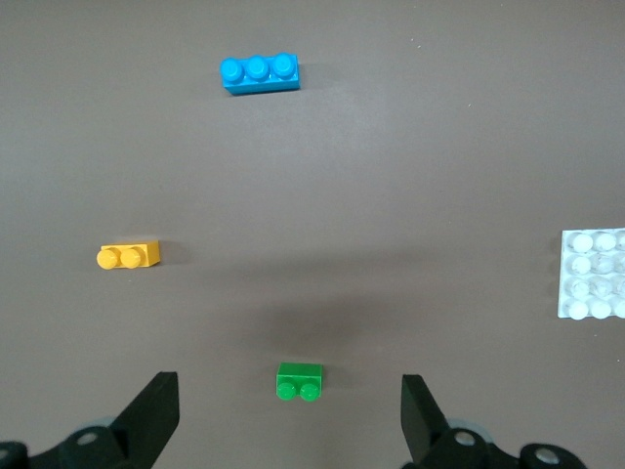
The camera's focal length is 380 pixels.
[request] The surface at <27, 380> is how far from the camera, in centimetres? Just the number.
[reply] 57.6
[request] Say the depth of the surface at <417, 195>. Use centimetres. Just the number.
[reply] 52.2
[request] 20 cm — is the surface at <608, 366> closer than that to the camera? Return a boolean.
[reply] false
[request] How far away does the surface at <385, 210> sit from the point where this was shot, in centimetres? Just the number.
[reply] 52.6
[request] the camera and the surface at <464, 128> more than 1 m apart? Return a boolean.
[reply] false
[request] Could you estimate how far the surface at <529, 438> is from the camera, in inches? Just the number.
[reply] 22.6
